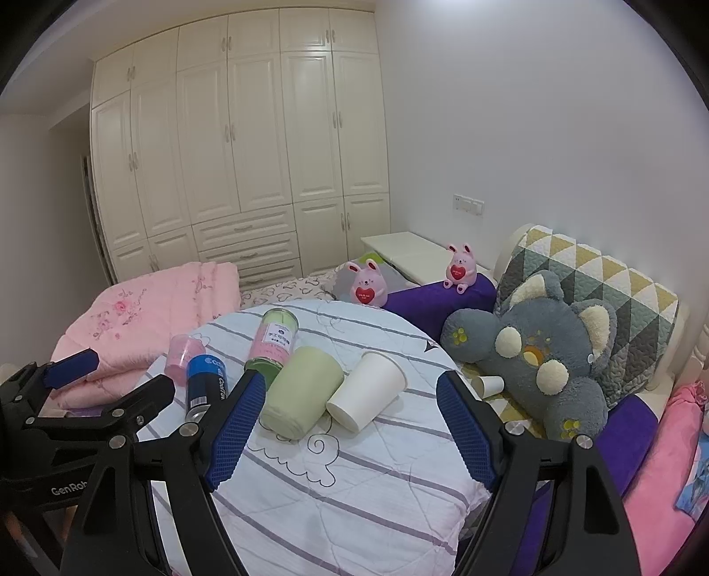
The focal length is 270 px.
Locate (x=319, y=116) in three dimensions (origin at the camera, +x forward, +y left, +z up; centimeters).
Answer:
(166.4, 22.3, 137.2)

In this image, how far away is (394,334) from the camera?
18.84 inches

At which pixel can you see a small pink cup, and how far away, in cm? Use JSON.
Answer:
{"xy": [182, 352], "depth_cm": 37.8}

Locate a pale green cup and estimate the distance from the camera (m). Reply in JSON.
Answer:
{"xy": [302, 395], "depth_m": 0.297}

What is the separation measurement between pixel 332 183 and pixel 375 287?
4.788ft

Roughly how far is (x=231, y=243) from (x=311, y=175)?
778 millimetres

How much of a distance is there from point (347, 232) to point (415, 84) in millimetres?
1272

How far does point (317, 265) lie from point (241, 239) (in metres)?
0.647

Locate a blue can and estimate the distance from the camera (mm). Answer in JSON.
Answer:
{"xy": [206, 387], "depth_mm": 307}

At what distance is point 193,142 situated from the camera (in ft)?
4.749

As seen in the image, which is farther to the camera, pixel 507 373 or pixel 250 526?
pixel 507 373

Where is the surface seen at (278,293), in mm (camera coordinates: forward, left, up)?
(1594, 429, 57)

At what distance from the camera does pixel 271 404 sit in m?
0.285

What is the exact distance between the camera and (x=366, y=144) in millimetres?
1870

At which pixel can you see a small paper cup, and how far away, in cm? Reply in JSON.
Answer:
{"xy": [488, 384], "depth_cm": 68.1}

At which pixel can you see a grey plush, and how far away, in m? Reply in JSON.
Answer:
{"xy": [545, 350], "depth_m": 0.585}

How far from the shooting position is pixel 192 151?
4.842 feet

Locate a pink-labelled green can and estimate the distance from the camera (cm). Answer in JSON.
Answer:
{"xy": [273, 339], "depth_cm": 38.8}

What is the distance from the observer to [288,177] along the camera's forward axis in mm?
1815

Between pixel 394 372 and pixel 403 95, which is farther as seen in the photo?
pixel 403 95

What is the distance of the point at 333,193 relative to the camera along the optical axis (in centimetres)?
197.9

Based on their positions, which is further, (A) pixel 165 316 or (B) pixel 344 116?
(B) pixel 344 116

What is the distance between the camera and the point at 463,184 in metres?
1.280
